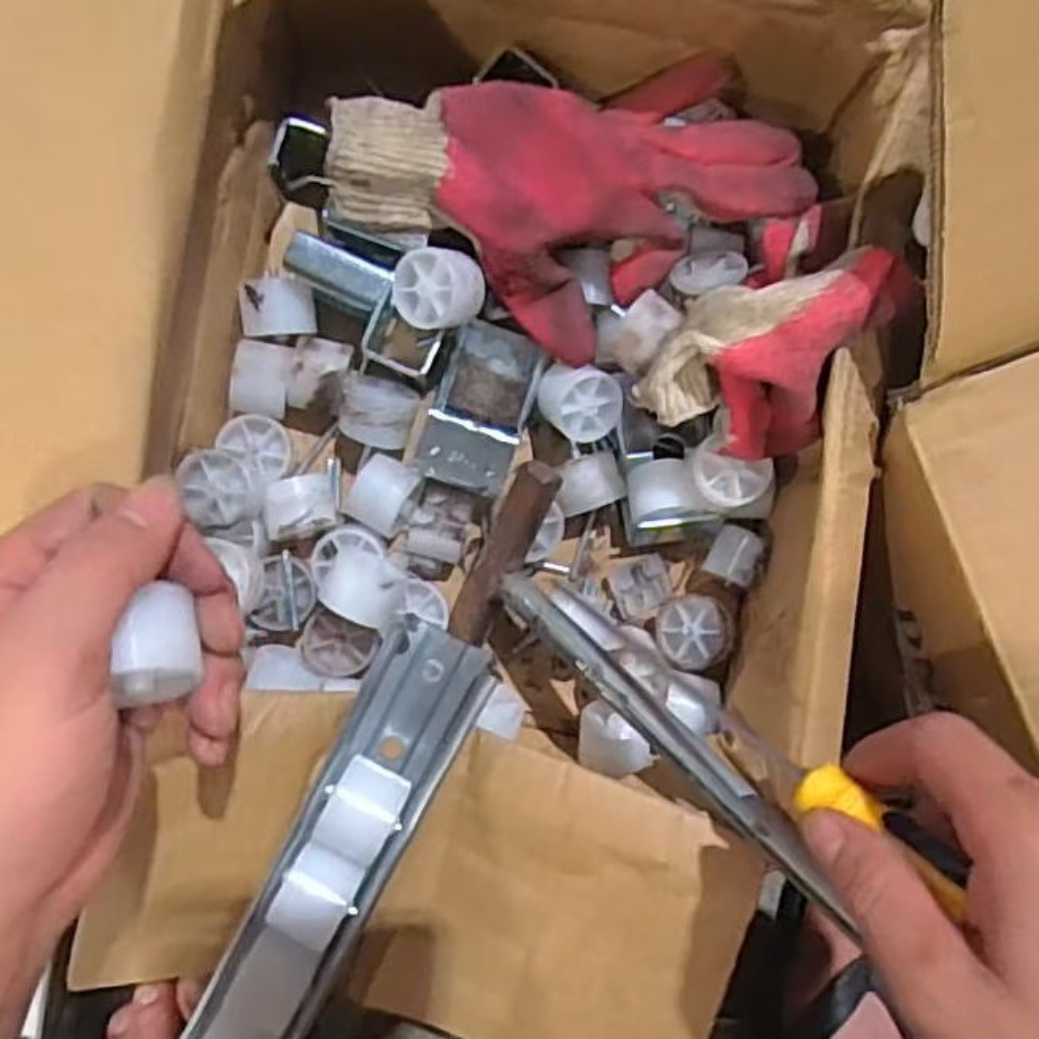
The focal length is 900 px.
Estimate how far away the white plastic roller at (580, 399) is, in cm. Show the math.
Edges: (536, 403), (623, 403)
True span: about 4.2 cm
Span in the image = 623 - 536 = 87 px
Depth = focal length * true span / span in the image = 900 * 4.2 / 87 = 43.4 cm
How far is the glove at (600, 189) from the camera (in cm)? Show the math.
Edges: (331, 124), (817, 201)
True span: about 22.3 cm
Span in the image = sqrt((817 - 331)^2 + (201 - 124)^2) = 492 px
Depth = focal length * true span / span in the image = 900 * 22.3 / 492 = 40.8 cm
